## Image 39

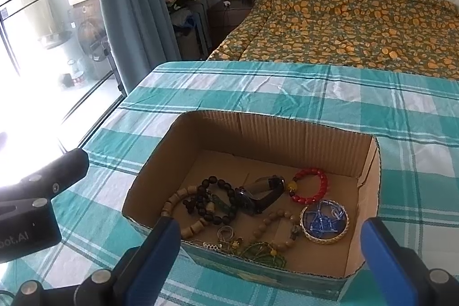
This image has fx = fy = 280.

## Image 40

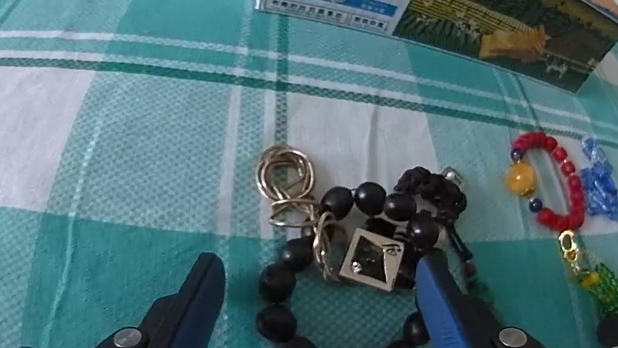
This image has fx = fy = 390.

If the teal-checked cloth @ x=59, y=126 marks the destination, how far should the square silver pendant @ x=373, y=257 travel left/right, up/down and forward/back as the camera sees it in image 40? Left by 130 mm; up by 49 mm; forward by 2 mm.
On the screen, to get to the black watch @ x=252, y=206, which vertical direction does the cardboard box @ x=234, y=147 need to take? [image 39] Down.
